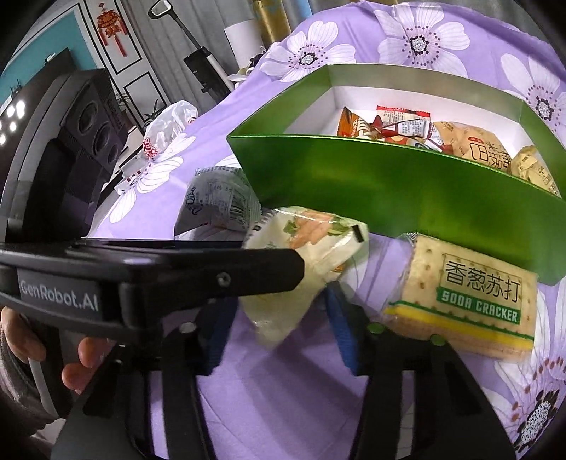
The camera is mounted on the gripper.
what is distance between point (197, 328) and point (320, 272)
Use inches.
Roughly 3 inches in a straight line.
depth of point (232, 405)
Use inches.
Estimated at 4 inches.
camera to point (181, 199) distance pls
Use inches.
Point (181, 199) sits about 9 inches away.
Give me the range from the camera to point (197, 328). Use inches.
3 inches or so.
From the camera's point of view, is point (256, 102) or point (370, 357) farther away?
I'd go with point (256, 102).
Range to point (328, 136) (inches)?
About 4 inches.
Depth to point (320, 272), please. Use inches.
Point (320, 272) sits about 5 inches away.
